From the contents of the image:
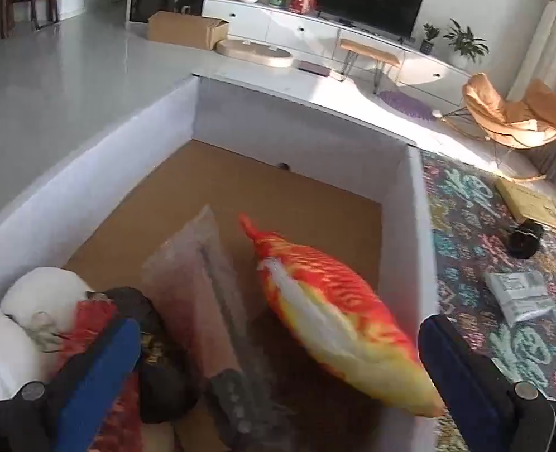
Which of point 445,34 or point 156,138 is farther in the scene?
point 445,34

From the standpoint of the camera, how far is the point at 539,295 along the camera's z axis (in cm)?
34.3

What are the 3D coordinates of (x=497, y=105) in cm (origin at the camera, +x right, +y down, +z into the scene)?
(153.0, -83.2, 194.3)

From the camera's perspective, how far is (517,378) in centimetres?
27.6

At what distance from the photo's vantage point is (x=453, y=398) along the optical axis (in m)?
0.081

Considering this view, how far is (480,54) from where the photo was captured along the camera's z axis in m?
2.278

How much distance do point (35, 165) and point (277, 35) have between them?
214.1 centimetres

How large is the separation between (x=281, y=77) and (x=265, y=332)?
2.263m

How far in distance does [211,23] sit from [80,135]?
1.524 meters

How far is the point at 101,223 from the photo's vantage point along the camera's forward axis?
12.17 inches

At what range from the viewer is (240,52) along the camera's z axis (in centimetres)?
236.9

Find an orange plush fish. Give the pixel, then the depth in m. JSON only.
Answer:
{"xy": [340, 317], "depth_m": 0.166}

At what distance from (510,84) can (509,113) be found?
3.020 ft

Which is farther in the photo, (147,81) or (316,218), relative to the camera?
(147,81)

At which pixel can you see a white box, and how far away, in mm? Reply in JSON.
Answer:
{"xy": [415, 227], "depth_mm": 262}

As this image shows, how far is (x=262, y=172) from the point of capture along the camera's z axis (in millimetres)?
426

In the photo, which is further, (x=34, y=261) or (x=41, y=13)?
(x=41, y=13)

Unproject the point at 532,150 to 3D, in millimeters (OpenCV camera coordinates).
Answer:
(2125, -622, 2251)

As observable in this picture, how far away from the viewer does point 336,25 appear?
2396 millimetres
